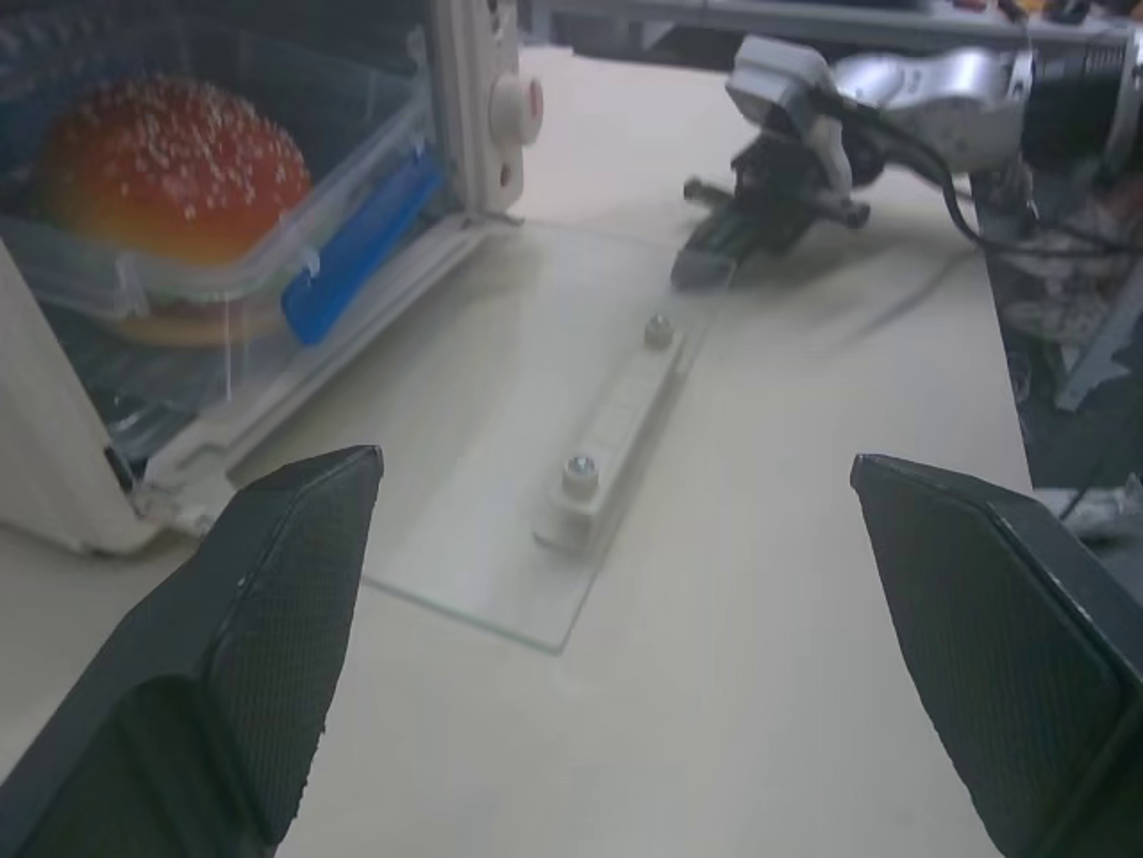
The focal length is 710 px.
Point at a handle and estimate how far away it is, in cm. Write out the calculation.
Pixel: (367, 240)
Endpoints: (341, 228), (383, 261)
Apparent size = √((383 − 341)² + (261 − 228)²) = 53 px
True size ≈ 2.2 cm
Distance = focal length × true size / apparent size = 710 × 2.2 / 53 = 29.5 cm
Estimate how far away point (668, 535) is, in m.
0.259
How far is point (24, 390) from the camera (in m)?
0.202
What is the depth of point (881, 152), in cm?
37.7
